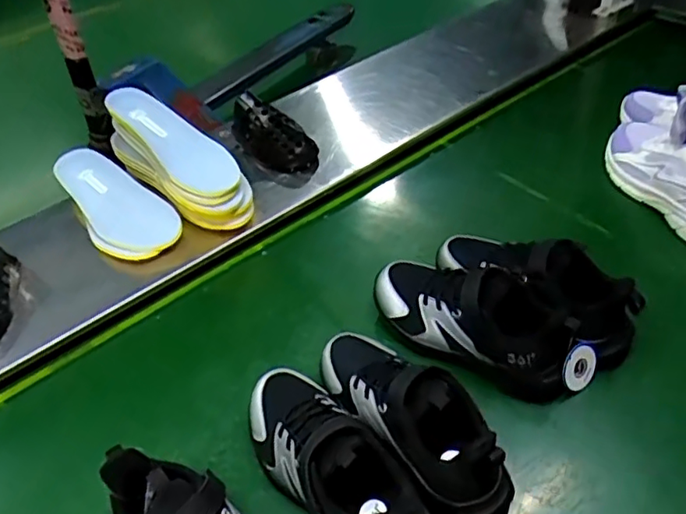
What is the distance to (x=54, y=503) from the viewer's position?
530 mm

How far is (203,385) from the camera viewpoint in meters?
0.62

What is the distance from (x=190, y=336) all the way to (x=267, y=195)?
22.8 centimetres

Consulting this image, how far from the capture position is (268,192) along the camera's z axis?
791mm

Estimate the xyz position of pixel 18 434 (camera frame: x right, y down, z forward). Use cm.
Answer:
(-31.8, 17.5, 57.5)

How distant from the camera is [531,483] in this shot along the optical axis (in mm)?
520

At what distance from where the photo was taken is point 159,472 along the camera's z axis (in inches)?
16.64

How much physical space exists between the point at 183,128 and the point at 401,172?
30.9 centimetres

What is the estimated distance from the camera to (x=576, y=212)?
765mm

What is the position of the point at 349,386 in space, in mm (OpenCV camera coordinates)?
(6, 119, 539)

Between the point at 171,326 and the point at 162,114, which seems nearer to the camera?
the point at 171,326

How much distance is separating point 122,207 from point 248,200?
168 mm

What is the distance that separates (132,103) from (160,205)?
14.3 centimetres

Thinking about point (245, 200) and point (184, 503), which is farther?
point (245, 200)

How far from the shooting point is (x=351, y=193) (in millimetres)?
809

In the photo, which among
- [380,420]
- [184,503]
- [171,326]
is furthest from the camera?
[171,326]

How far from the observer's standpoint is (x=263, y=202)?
77.6 centimetres

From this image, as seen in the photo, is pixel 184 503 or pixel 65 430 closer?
pixel 184 503

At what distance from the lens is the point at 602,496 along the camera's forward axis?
499 millimetres

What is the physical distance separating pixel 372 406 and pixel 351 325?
17.1cm

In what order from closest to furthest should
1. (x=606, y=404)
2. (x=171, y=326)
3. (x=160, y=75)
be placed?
(x=606, y=404) < (x=171, y=326) < (x=160, y=75)

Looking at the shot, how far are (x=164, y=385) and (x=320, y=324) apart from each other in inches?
7.18

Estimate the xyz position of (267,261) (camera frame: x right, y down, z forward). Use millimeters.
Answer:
(-95, 5, 745)
